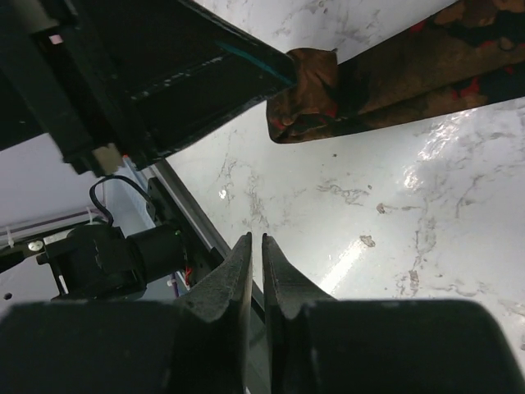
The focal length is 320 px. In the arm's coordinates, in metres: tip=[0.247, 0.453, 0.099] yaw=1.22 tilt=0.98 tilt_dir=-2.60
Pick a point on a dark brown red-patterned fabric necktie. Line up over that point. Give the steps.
Dark brown red-patterned fabric necktie: at (456, 61)
Where the gripper would land: (360, 202)
Error right in the picture ≈ 0.049 m
Error up in the picture ≈ 0.078 m
Picture right, in the arm's axes = (cos(yaw), sin(yaw)) = (cos(1.22), sin(1.22)) = (0.344, 0.939)
Picture up, in the arm's axes = (-sin(yaw), cos(yaw)) = (-0.939, 0.344)
Move = error right × picture right + error up × picture up = 0.049 × (0.344, 0.939) + 0.078 × (-0.939, 0.344) = (-0.056, 0.073) m
Target = tip + move = (0.247, 0.453) + (-0.056, 0.073) = (0.191, 0.526) m
Distance to move = √((-0.056)² + 0.073²) = 0.092 m
Lined up before moving (within 0.02 m)? 0.092 ≥ 0.02, so no
